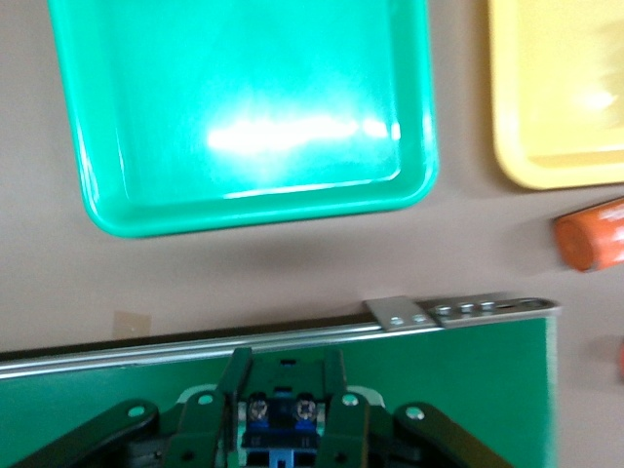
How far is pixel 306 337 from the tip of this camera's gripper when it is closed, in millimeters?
81

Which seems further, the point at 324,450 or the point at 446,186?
the point at 446,186

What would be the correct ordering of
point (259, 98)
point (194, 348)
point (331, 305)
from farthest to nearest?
point (331, 305), point (259, 98), point (194, 348)

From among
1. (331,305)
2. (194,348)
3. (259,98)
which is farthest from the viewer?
(331,305)

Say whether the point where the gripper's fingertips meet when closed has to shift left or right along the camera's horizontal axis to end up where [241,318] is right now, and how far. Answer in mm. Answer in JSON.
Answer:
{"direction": "left", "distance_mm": 48}

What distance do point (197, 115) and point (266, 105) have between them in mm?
53

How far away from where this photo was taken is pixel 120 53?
276 millimetres

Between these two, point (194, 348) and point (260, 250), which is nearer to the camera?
point (194, 348)

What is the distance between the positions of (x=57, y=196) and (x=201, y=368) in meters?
0.178

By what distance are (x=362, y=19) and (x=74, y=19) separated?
202 mm

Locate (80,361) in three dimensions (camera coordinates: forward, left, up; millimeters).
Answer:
(241, 151, -81)

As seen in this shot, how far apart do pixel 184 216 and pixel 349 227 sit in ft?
0.406

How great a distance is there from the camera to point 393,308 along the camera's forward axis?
0.276 m

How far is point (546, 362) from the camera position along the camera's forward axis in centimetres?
24.6

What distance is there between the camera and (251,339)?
25.2 centimetres

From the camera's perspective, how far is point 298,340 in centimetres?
24.2

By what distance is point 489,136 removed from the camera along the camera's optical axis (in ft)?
0.957

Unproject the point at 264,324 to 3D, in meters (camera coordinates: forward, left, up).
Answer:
(0.304, 0.040, -0.071)

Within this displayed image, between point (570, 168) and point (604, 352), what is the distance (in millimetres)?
165

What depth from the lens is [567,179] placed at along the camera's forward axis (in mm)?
273

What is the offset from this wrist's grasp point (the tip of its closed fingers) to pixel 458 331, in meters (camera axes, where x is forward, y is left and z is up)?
(0.074, -0.102, 0.000)

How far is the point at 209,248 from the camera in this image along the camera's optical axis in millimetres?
296

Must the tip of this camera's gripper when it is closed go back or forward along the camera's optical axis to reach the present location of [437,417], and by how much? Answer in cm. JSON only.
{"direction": "back", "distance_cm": 5.6}

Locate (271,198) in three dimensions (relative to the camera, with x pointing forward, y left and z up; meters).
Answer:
(0.284, 0.032, 0.028)

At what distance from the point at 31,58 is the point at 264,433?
31.4 centimetres

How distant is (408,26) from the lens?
10.49 inches

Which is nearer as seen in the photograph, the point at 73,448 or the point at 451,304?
the point at 73,448
